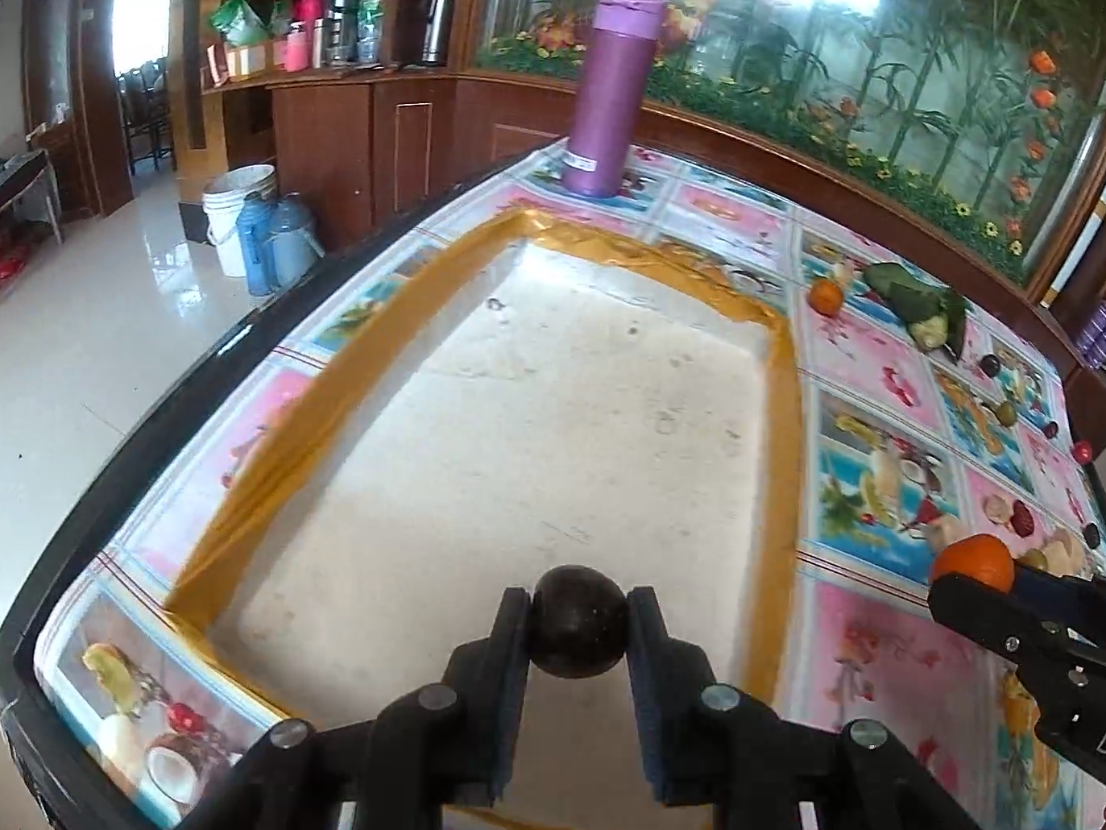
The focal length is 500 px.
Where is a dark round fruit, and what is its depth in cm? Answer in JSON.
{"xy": [576, 630], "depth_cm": 10.8}
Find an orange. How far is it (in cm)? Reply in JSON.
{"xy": [983, 558], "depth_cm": 12.9}
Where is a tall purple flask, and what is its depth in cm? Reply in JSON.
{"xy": [616, 77], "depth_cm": 33.6}
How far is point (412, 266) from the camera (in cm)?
29.5
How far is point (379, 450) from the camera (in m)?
0.205
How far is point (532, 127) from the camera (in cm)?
110.0
